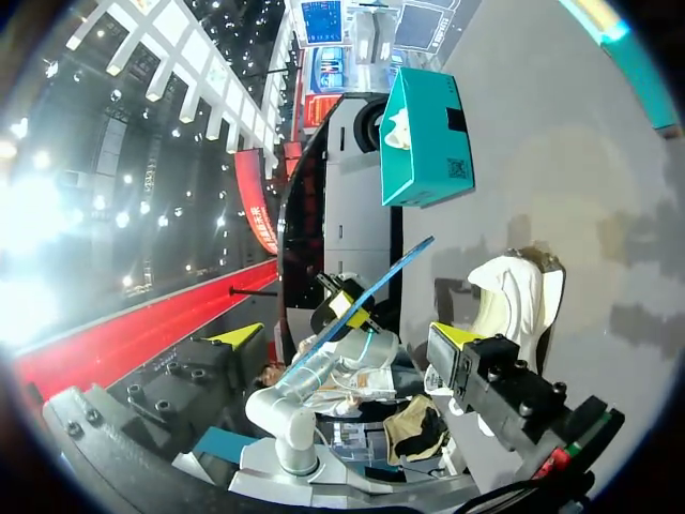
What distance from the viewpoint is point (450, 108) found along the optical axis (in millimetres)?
397

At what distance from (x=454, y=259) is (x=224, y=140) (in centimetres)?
743.8

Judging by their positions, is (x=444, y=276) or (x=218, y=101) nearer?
(x=444, y=276)

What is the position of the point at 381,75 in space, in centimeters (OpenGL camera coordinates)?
(88.2, 440.4, -460.2)

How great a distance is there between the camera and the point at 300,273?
9.316 feet

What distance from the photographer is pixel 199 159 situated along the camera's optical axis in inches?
194.33

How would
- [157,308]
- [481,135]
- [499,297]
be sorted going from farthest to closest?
[157,308] → [481,135] → [499,297]

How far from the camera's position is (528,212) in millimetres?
256

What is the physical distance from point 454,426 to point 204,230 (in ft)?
21.882

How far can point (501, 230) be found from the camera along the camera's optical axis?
329mm

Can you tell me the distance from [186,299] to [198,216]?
2.227 meters

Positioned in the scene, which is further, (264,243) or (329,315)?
(264,243)

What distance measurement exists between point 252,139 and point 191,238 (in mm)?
3729

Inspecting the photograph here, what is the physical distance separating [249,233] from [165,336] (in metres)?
4.236

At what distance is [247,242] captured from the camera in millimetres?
6917

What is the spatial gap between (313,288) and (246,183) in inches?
194.03

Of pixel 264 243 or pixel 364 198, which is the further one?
pixel 264 243

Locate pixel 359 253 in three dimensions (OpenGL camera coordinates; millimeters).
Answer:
(141, -82, -2740)

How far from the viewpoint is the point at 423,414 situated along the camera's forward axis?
1508 millimetres

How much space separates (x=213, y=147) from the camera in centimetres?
534.9

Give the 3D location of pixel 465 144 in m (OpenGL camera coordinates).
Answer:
(0.250, 0.217, -0.401)

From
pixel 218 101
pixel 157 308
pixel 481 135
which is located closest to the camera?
pixel 481 135

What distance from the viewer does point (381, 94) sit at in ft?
8.775
